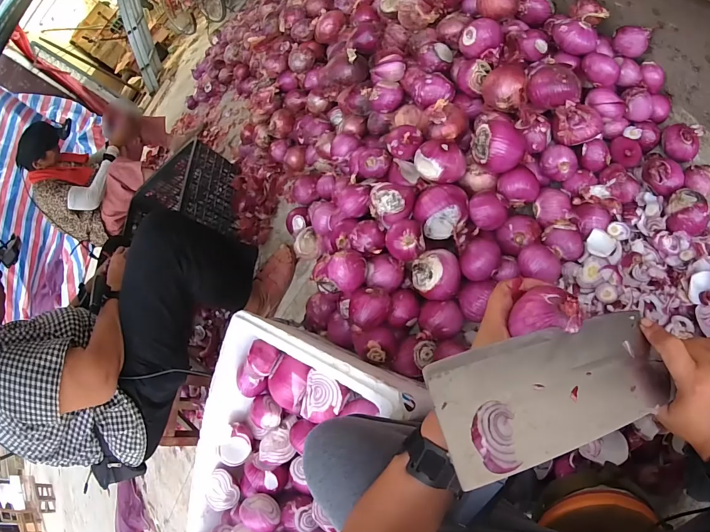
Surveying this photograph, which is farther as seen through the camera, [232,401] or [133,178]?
[133,178]

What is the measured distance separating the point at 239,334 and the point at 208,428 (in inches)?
8.54

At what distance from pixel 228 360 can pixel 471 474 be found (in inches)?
24.80

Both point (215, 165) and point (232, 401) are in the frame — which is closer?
point (232, 401)

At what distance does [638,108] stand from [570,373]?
0.70 metres

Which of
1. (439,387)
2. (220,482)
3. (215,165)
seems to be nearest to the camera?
(439,387)

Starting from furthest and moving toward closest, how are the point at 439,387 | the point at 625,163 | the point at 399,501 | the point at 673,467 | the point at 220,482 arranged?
the point at 220,482, the point at 625,163, the point at 673,467, the point at 399,501, the point at 439,387

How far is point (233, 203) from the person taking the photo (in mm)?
1256

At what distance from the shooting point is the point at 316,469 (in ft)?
1.19

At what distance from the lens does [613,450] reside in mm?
467

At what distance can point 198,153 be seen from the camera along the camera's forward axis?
3.727 feet

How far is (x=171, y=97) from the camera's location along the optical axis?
2.35m

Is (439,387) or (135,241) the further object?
(135,241)

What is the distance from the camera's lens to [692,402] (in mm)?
191

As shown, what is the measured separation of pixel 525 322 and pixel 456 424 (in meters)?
0.11

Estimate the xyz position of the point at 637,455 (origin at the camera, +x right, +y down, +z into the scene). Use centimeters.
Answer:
(48.2, 33.2, 48.2)

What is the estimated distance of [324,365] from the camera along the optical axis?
590 millimetres

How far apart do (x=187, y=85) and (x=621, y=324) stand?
9.093 feet

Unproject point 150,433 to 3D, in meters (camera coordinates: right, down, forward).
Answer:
(-0.476, 0.322, 0.702)

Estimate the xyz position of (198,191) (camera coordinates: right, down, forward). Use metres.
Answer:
(-0.508, -0.242, 1.141)

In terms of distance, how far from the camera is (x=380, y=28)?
34.14 inches

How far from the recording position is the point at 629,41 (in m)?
0.54

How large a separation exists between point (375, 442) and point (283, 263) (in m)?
0.75
